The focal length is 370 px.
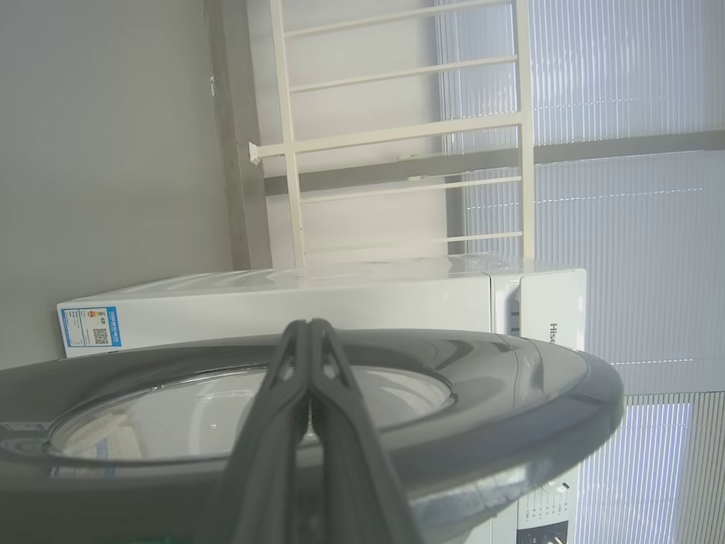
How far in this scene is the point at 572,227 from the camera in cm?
125.5

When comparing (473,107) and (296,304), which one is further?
(473,107)

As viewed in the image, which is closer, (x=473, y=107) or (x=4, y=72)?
(x=4, y=72)

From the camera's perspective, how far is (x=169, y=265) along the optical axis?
0.811 metres

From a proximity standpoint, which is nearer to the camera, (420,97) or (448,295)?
(448,295)

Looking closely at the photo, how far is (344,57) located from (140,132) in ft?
2.239

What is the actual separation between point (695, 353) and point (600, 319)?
360 millimetres

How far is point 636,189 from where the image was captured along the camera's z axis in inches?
48.65

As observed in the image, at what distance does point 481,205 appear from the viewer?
3.881ft

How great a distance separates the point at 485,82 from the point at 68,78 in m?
1.069

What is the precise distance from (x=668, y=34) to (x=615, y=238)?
0.636 meters

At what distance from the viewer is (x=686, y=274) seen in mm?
1284

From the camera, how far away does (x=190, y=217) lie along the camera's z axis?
90.0cm

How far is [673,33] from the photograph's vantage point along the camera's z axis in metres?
1.144

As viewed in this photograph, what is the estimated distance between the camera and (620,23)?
3.727ft

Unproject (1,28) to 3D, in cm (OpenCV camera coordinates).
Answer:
(-53.5, -36.6, 45.2)

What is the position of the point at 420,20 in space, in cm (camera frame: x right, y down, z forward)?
(17.5, -75.7, 109.4)
